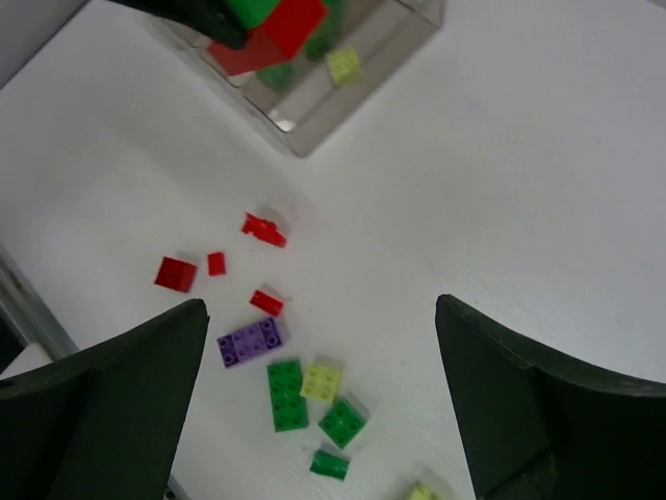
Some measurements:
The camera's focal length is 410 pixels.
[request] Is the green lego @ x=285, y=375 left of the claw?
(a) No
(b) Yes
[reply] b
[request] Can you tell me which way the gripper should slide sideways to avoid the red lego @ x=276, y=41?
(a) left
(b) right
[reply] b
[request] The red lego @ x=276, y=41 stays where it is. Does the green lego @ x=285, y=375 need to move up or down in the image to get there?
(a) up
(b) down
[reply] a
